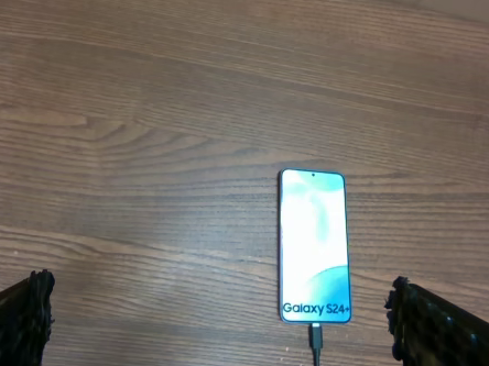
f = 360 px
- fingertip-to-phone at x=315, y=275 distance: 29 cm
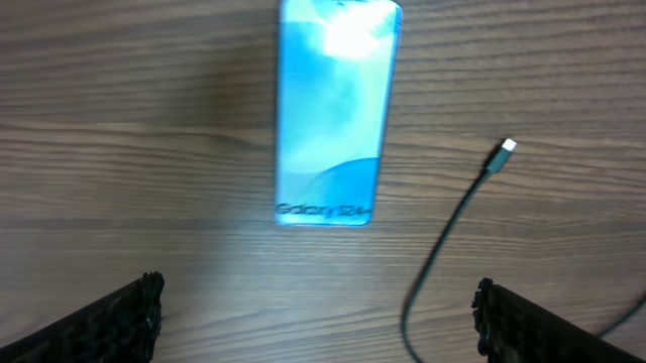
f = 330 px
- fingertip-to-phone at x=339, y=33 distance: 17 cm
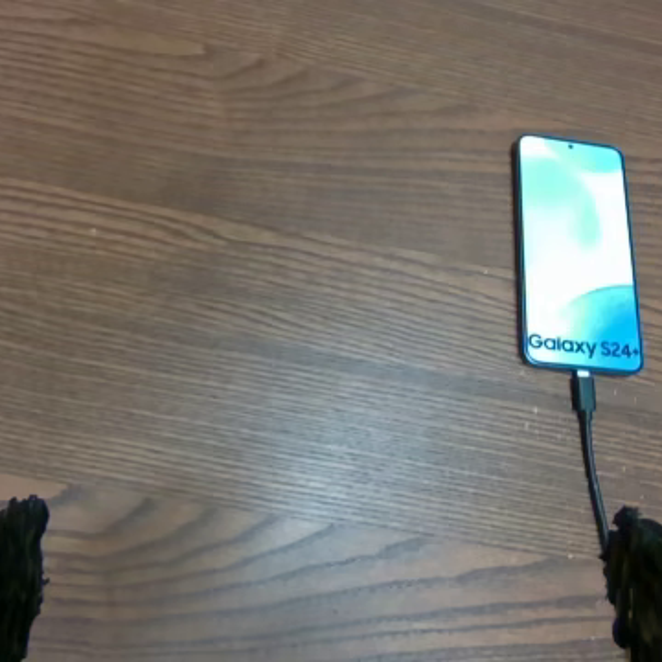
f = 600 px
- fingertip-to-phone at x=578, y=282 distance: 32 cm
